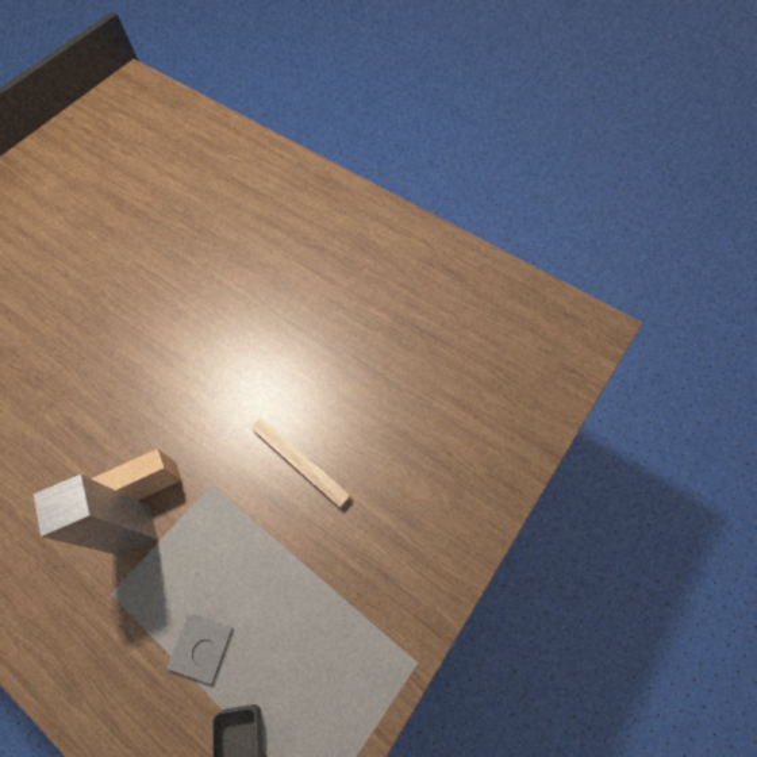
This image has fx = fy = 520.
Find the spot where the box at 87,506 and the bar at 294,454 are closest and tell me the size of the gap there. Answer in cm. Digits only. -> 21.3
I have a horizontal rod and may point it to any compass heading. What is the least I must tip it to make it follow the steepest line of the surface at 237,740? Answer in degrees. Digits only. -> 0
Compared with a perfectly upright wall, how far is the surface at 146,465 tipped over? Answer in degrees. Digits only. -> 89
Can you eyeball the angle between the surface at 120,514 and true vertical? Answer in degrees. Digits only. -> 0
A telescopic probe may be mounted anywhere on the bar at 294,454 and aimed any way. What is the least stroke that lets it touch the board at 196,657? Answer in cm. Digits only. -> 24.3
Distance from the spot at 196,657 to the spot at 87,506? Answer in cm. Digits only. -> 29.9
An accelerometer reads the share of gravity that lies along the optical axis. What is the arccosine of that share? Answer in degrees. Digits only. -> 25
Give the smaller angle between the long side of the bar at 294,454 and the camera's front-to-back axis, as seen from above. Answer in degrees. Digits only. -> 46
